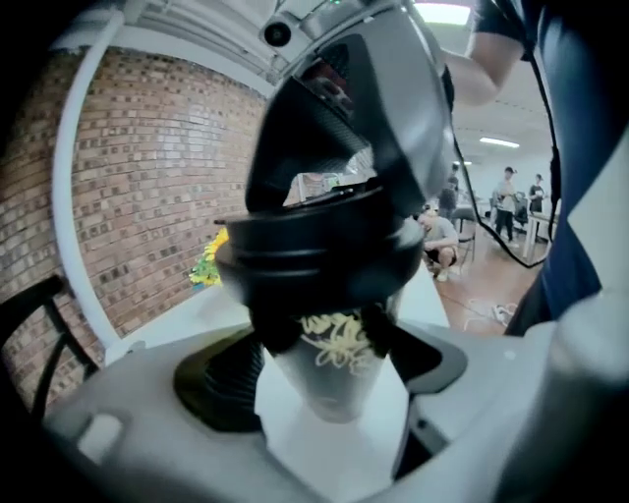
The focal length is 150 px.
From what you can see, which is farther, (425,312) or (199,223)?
(199,223)

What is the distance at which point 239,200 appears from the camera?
3.678ft

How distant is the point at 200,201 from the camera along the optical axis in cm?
83.1

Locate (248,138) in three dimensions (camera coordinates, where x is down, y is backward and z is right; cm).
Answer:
(-104.0, -110.0, -66.5)

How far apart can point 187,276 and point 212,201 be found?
0.554m

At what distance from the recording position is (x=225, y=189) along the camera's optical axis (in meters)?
0.994

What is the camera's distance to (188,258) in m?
0.779

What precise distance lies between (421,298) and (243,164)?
4.883ft

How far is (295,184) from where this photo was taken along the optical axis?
1799 millimetres

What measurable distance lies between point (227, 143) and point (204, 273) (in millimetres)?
1250

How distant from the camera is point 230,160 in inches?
39.19

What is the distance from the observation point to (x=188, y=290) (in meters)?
0.769

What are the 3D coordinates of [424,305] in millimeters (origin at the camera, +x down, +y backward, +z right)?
(105, -236, 197)

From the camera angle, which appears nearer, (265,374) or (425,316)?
(265,374)

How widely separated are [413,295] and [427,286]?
0.168ft

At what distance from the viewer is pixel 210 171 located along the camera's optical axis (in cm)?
86.6

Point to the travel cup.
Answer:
(334, 365)
